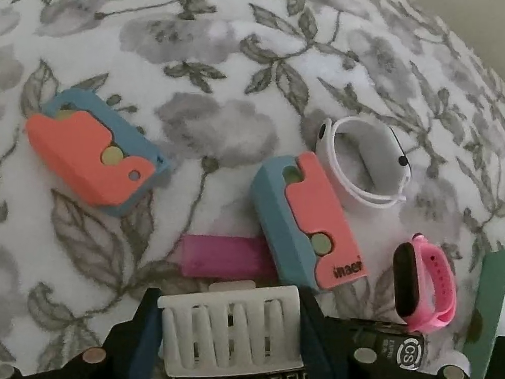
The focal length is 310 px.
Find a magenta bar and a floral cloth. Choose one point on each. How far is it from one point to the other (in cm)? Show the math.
Magenta bar: pixel (228, 258), depth ≈ 14.3 cm
Floral cloth: pixel (222, 28), depth ≈ 18.5 cm
Difference across the image ≈ 14.6 cm
Depth difference = 18.5 - 14.3 = 4.2 cm
Straight-line distance = √(difference across the image² + depth difference²) = √(14.6² + 4.2²) = 15.2 cm
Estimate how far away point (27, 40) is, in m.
0.16
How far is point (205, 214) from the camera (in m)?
0.15
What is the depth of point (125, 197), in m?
0.13
